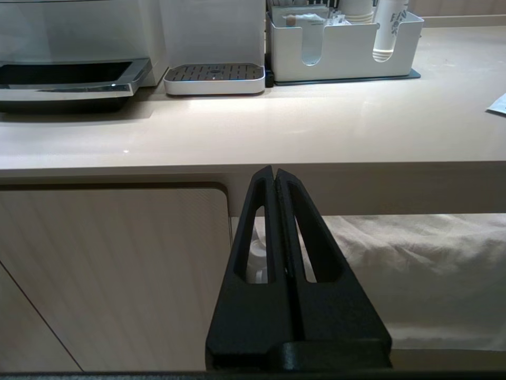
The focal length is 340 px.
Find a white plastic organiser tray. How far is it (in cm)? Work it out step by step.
Position in the image: (346, 62)
Opposite edges: (345, 25), (346, 78)
Size in the image = √((346 − 345)² + (78 − 25)²) = 53 px
Real size ≈ 9.5 cm
Distance = focal length × real size ÷ size in the image = 340 × 9.5 ÷ 53 = 60.9 cm
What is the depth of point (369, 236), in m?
0.780
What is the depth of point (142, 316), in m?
0.696
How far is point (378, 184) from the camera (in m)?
0.477
